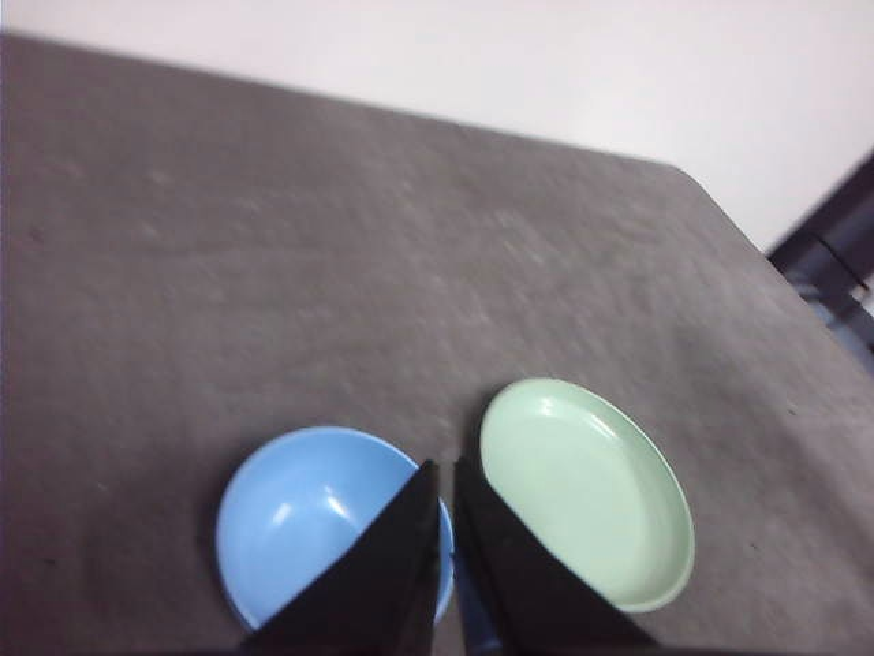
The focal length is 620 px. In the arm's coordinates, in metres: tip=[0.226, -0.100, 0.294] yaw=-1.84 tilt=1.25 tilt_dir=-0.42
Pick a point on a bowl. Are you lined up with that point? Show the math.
Bowl: at (303, 522)
Spot straight below the gripper: below the image
Error right in the image: about 0.012 m
Error up in the image: about 0.142 m
Image right, in the arm's axes = (cos(yaw), sin(yaw)) = (cos(-1.84), sin(-1.84)) = (-0.266, -0.964)
Image up, in the arm's axes = (-sin(yaw), cos(yaw)) = (0.964, -0.266)
Move = error right * image right + error up * image up = 0.012 * (-0.266, -0.964) + 0.142 * (0.964, -0.266) = (0.134, -0.049) m
New position = tip + move = (0.226, -0.100) + (0.134, -0.049) = (0.360, -0.149) m
Distance to move = sqrt(0.134^2 + (-0.049)^2) = 0.143 m
Lined up (within 0.02 m)? 0.143 >= 0.02, so no
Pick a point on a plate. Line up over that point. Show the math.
Plate: at (581, 489)
Spot straight below the gripper: below the image
Error right in the image: about 0.231 m
Error up in the image: about 0.229 m
Image right, in the arm's axes = (cos(yaw), sin(yaw)) = (cos(-1.84), sin(-1.84)) = (-0.266, -0.964)
Image up, in the arm's axes = (-sin(yaw), cos(yaw)) = (0.964, -0.266)
Move = error right * image right + error up * image up = 0.231 * (-0.266, -0.964) + 0.229 * (0.964, -0.266) = (0.159, -0.284) m
New position = tip + move = (0.226, -0.100) + (0.159, -0.284) = (0.385, -0.384) m
Distance to move = sqrt(0.159^2 + (-0.284)^2) = 0.325 m
Lined up before moving (within 0.02 m)? 0.325 >= 0.02, so no
